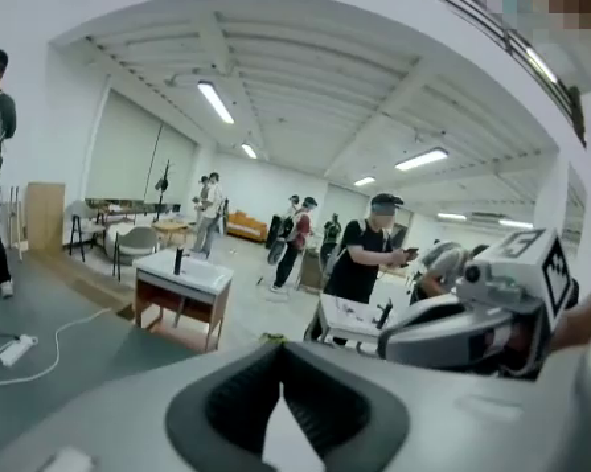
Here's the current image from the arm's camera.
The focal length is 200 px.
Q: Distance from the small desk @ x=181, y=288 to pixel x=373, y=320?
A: 1.31 m
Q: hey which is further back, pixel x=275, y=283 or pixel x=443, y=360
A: pixel x=275, y=283
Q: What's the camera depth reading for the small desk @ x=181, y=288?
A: 1.09 m
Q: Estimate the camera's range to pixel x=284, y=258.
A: 3.17 m
